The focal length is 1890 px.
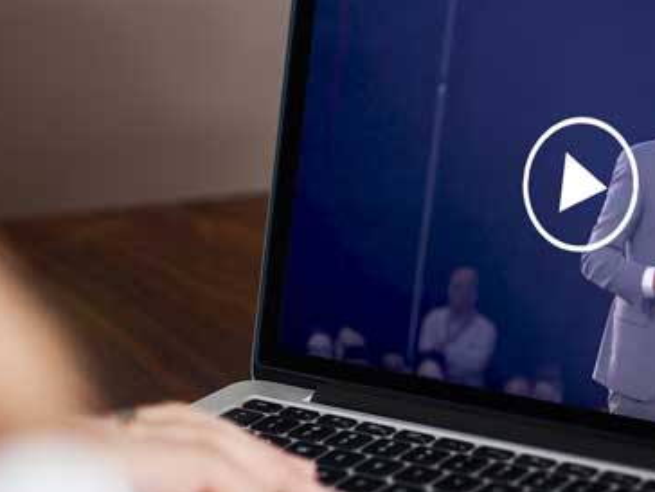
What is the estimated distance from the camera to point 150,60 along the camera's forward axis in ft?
7.17

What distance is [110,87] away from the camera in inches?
86.0

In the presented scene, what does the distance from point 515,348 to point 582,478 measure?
95 mm

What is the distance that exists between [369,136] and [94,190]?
1313mm

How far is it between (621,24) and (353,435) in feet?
0.72

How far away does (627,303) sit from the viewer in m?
0.82

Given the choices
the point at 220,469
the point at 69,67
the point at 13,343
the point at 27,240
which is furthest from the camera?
the point at 69,67

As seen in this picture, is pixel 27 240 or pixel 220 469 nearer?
pixel 220 469

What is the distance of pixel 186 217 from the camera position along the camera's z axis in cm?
127

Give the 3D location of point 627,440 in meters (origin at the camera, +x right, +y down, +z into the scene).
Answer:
(0.13, 0.08, 0.81)

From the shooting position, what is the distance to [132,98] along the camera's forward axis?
7.19ft

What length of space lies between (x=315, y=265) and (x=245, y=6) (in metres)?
1.31

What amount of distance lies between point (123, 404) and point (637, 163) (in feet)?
0.95

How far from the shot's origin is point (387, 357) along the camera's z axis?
0.89 meters

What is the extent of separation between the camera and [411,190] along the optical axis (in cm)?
89

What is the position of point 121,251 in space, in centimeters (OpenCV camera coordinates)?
(-13, 0, 121)

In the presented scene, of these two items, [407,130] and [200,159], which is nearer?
[407,130]

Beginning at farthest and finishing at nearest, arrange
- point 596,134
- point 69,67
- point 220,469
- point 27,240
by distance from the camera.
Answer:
point 69,67 > point 27,240 > point 596,134 > point 220,469

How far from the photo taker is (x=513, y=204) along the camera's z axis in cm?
86

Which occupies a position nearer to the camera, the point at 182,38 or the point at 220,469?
the point at 220,469

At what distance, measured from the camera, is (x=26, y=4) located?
2.15m

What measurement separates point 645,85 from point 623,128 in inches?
0.8

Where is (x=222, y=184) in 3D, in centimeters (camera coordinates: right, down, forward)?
(-12, -7, 223)
